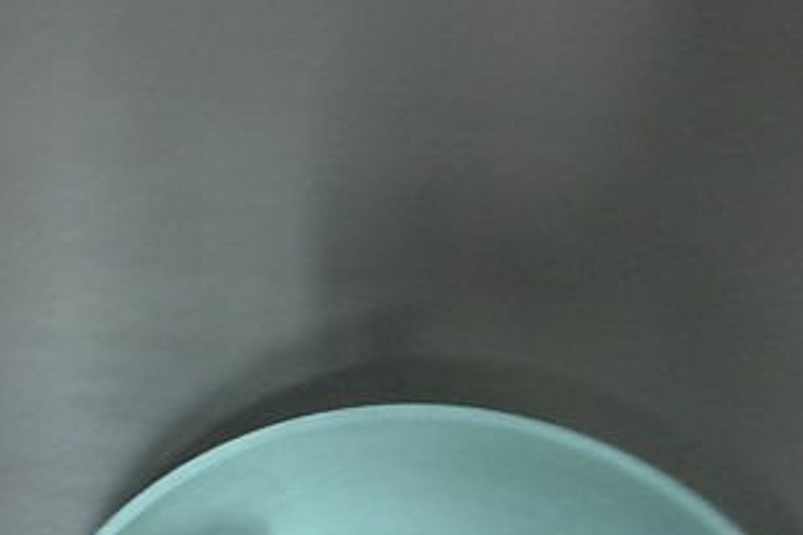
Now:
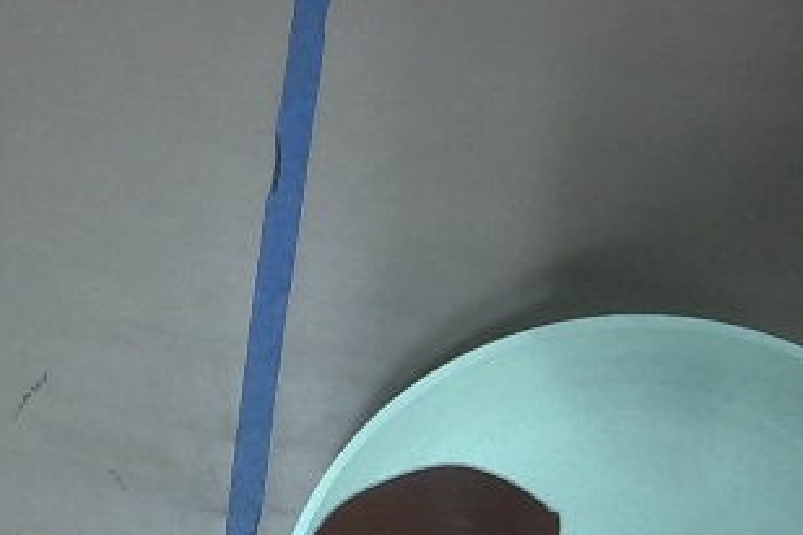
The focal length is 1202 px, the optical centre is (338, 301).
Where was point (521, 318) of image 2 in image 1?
[256, 412]
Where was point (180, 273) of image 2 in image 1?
out of view
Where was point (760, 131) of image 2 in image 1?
[492, 174]
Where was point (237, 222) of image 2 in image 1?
out of view
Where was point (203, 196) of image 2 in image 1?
out of view
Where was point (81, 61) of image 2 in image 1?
out of view
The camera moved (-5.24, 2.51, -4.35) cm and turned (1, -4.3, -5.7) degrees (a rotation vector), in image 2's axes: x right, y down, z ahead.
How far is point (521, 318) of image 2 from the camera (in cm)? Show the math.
Match in image 1: (256, 412)
Lens distortion: small
With the camera's turn undone = (256, 412) rotated by (-1, 4.3, 5.7) degrees = (334, 429)
Shift in x = 334 - 521 = -187 px
Pixels from centre = 334 - 338 = -4 px
Depth = (focal length * move right - pixels from centre * move ahead) / shift = (1202 * (-5.24) - (-4) * (-4.35)) / (-187) = (-6298.48 - 17.4) / (-187) = -6315.88 / (-187) = 33.8 cm
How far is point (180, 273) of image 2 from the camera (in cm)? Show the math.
Match in image 1: out of view, so can't triangulate
Depth ~ 34.7 cm
